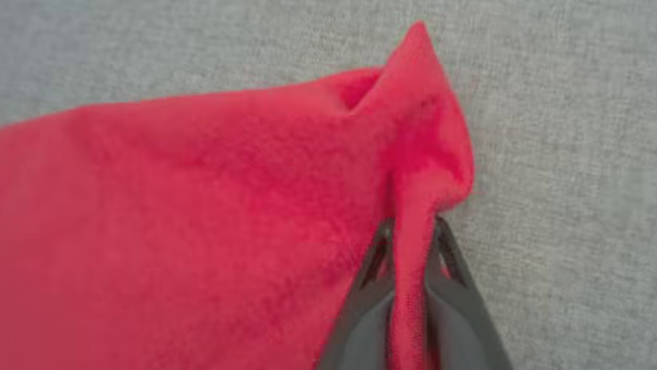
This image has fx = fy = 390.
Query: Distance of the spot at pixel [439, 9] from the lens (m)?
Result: 0.126m
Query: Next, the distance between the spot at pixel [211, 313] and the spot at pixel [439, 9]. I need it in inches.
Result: 4.5in
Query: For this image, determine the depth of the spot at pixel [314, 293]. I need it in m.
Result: 0.104m
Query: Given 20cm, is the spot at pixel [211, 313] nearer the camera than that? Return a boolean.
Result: True
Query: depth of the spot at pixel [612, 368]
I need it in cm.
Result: 8.9cm
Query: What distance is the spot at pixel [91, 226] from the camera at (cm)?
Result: 12.4cm
